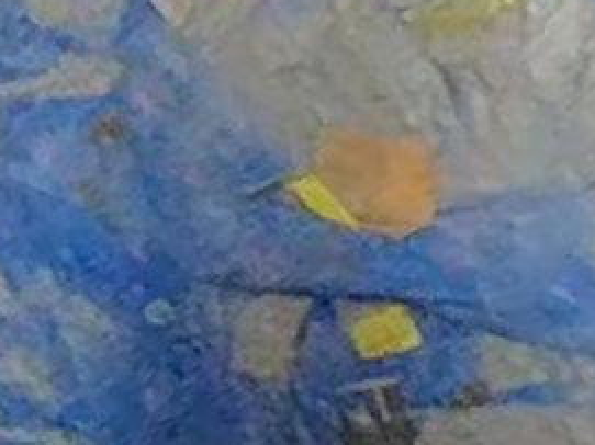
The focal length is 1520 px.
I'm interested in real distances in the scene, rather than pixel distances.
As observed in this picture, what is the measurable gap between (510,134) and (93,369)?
0.206m

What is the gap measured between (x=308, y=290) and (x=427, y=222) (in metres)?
0.059

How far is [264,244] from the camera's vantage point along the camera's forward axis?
63.8cm

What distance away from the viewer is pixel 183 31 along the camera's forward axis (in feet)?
2.154

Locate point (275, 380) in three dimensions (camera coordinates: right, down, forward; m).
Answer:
(-0.009, 0.065, 0.628)

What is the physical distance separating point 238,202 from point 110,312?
0.071 metres

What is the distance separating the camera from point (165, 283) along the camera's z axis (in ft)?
2.065

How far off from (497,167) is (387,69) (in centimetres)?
6.3

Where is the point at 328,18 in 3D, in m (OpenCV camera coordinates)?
(0.013, -0.089, 0.671)

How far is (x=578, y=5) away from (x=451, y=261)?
0.128 meters

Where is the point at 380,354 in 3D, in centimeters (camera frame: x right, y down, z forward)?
(3.4, 5.4, 63.8)

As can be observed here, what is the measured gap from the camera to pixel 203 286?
63.1cm

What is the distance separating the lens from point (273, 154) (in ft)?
2.126

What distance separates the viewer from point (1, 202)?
63.2cm

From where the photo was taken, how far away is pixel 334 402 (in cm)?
63.0

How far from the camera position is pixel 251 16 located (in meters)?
0.664

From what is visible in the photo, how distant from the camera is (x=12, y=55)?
2.104ft

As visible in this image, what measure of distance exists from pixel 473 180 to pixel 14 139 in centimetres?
19.6
